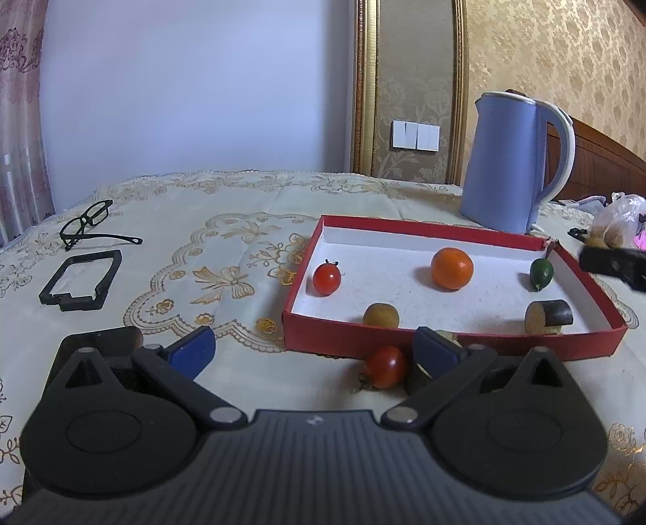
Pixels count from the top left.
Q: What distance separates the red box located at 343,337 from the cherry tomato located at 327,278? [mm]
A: Best guess: 77 mm.
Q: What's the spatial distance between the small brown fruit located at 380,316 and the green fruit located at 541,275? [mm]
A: Roughly 211 mm.
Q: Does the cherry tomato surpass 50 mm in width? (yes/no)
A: no
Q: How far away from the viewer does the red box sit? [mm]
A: 190 mm.
